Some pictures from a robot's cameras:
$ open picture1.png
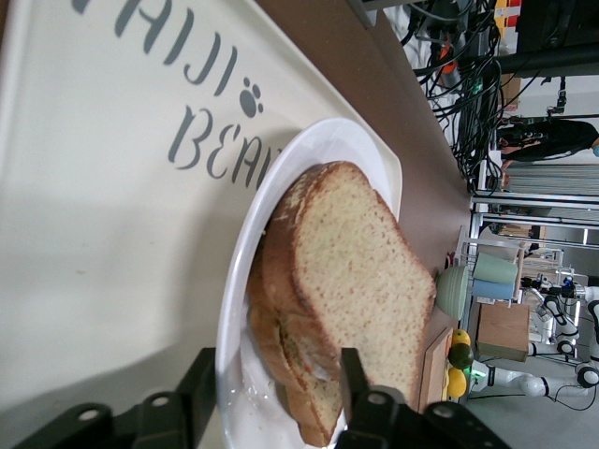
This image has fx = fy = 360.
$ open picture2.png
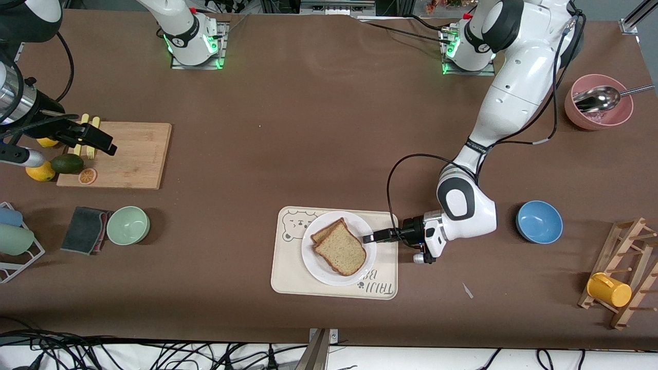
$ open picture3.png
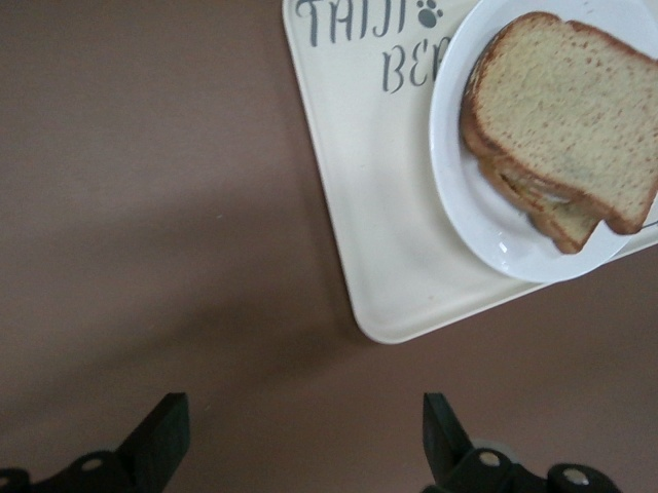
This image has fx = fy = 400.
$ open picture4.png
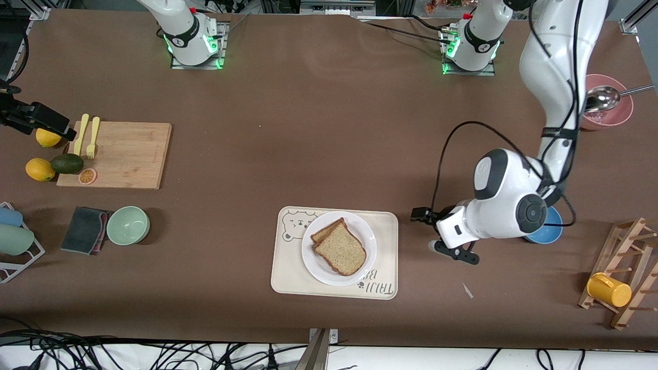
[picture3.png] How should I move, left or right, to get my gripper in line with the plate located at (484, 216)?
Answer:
Right
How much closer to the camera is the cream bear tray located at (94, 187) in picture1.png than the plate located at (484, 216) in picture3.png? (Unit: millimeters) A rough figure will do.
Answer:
182 mm
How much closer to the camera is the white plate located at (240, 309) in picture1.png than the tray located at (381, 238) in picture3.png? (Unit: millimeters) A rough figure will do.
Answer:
152 mm
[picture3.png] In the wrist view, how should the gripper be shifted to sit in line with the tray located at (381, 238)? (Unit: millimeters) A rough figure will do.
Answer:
46 mm right and 60 mm up
